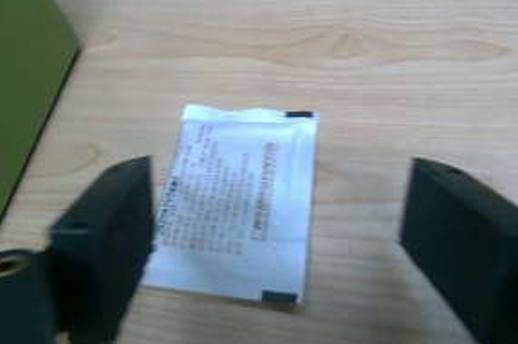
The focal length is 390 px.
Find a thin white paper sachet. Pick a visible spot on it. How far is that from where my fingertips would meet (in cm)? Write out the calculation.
Where the fingertips would meet: pixel (270, 190), depth ≈ 11.2 cm
Thin white paper sachet: pixel (233, 217), depth ≈ 12.4 cm
Forward = object depth - fingertip depth = 12.4 - 11.2 = 1.2 cm
Right of the fingertips ≈ -1.1 cm
Down from the fingertips ≈ 0.9 cm
Total distance = √(forward² + right² + down²) = √(1.2² + (-1.1)² + 0.9²) = 1.9 cm
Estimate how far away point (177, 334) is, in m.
0.111
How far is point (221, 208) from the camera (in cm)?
12.6
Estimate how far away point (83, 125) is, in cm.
15.7
